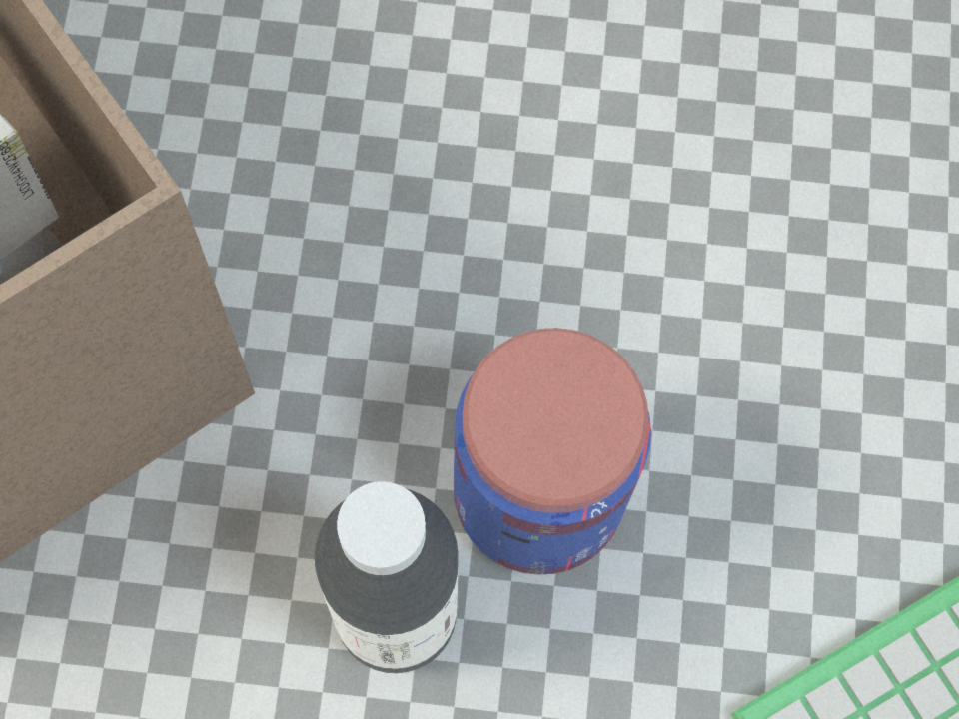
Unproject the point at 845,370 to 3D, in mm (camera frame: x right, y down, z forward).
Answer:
(170, 5, 755)

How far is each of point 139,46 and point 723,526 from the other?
36.7 cm

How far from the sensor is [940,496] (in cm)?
73.6

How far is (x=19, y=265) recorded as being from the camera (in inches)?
25.46

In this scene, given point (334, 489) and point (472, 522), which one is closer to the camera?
point (472, 522)

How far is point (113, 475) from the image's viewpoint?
718 mm

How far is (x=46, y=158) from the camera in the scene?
779 millimetres

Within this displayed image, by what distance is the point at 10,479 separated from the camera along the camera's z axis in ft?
2.129

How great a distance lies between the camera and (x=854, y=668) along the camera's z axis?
0.693 meters

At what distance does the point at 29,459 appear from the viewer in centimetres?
64.4

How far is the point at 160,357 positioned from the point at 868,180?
0.356 metres

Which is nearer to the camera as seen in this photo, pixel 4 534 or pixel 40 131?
pixel 4 534

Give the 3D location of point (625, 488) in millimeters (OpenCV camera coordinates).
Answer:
(56, 50, 628)

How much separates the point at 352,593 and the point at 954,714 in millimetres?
275

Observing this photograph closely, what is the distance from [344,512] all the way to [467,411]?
0.081m

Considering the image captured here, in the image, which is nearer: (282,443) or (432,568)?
(432,568)

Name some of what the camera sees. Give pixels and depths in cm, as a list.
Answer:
- jar (548, 449): 61.4 cm

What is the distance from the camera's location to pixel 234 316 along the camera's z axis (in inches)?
29.85
